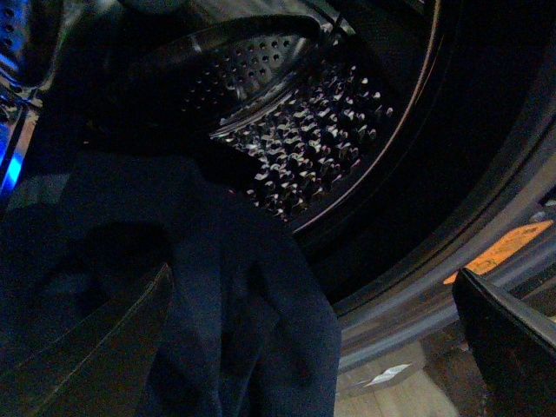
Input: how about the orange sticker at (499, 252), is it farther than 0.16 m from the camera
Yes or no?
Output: yes
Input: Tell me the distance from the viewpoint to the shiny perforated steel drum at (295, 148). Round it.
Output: 0.52 m
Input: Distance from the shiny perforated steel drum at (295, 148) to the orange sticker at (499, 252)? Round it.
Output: 0.34 m
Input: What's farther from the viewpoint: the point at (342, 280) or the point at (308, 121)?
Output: the point at (308, 121)
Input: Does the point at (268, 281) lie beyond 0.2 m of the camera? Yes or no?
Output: yes
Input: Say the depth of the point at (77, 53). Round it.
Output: 0.44 m
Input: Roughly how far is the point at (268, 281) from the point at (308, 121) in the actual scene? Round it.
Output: 0.34 m
